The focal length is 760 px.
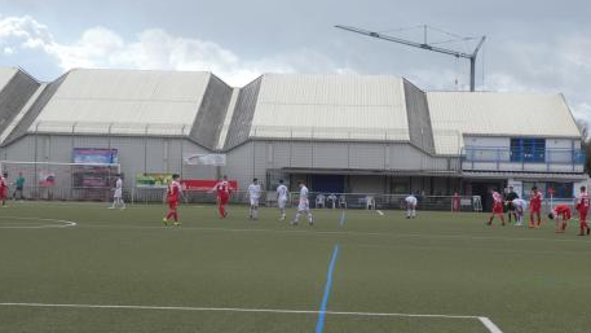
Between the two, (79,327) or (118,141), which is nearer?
(79,327)

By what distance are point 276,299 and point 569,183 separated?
53923 millimetres

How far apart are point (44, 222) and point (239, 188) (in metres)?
32.7

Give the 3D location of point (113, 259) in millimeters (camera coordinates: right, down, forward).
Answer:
(-3686, 1882, 15334)

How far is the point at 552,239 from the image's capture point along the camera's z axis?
2554 cm

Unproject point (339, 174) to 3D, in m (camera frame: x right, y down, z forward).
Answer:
(3.40, 0.60, 59.23)

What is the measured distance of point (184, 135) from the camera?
59417 millimetres

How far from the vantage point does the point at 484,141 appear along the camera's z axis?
62538 mm

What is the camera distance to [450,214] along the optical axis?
47940 millimetres

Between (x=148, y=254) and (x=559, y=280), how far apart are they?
846 cm

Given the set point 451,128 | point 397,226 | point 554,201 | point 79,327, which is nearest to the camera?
point 79,327

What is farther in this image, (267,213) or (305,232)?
(267,213)

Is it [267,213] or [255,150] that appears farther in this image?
[255,150]

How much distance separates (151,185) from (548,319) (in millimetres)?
50065

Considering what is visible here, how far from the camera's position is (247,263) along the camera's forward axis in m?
15.2

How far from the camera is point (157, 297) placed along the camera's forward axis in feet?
34.3

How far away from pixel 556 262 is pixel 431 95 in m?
54.4

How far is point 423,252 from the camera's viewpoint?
19.2 meters

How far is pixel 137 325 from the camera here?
8.39 m

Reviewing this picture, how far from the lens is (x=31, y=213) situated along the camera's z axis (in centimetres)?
3456

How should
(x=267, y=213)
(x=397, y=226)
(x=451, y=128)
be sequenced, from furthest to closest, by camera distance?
(x=451, y=128) → (x=267, y=213) → (x=397, y=226)

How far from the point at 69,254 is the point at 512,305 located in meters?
9.57

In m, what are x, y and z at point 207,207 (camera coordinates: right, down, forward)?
(-5.60, 2.64, 48.46)
